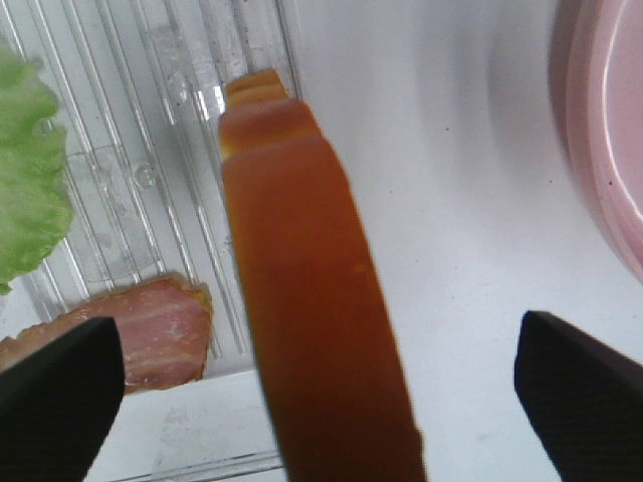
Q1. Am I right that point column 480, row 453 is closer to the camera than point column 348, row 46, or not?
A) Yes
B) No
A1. B) No

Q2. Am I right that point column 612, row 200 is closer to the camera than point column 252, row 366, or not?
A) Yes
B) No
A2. A) Yes

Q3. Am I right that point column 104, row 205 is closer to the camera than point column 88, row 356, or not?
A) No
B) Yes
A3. A) No

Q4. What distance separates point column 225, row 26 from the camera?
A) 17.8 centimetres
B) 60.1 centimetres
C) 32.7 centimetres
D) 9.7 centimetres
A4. A) 17.8 centimetres

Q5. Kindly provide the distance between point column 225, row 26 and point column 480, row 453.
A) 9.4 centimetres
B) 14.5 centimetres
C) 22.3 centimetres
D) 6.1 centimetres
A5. C) 22.3 centimetres

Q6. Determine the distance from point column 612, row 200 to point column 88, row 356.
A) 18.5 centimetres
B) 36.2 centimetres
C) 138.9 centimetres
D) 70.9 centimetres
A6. A) 18.5 centimetres

